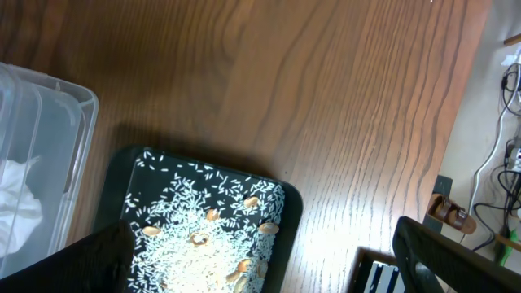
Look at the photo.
Fingertips: closer than 0.1 meters to the black tray @ [122, 175]? Answer yes or no. No
